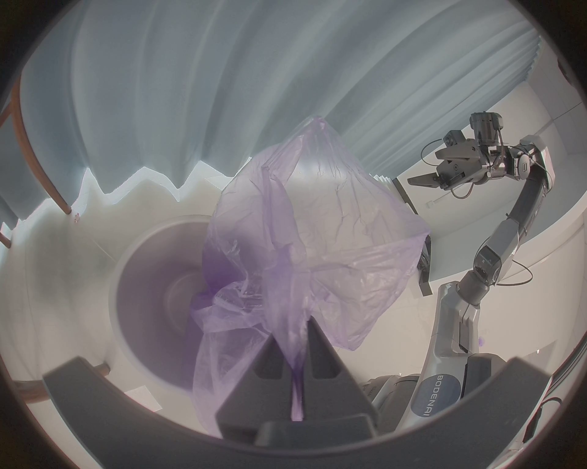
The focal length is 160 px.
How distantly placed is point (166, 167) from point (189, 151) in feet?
0.270

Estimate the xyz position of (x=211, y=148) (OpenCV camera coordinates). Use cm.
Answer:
(-25.7, -27.1, 41.7)

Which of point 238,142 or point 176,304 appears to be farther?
point 238,142

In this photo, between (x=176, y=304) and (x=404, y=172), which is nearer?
(x=176, y=304)

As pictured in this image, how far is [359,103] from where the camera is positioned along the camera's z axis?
1.520 feet

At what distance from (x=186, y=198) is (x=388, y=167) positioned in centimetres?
165.7

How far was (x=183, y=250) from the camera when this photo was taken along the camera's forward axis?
0.237m

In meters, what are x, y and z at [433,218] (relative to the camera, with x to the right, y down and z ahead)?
(1.882, -0.235, 1.729)

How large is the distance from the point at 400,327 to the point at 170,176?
4.217ft

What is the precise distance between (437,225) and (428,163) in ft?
2.738

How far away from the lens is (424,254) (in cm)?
124.6

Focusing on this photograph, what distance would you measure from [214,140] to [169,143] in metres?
0.148

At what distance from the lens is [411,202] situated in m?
1.878

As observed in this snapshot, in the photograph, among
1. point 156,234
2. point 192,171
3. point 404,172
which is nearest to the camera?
point 156,234

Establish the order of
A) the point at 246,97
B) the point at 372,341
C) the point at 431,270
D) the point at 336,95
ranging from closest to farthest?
the point at 246,97
the point at 336,95
the point at 372,341
the point at 431,270

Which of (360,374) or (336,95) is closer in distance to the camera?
(336,95)

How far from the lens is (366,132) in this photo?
660 millimetres

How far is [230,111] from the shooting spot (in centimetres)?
32.3

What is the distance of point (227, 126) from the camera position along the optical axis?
356mm

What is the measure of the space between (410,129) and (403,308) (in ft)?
3.853

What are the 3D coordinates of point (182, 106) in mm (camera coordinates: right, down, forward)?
(-209, -241, 203)

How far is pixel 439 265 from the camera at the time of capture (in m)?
1.145

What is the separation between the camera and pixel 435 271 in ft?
3.670
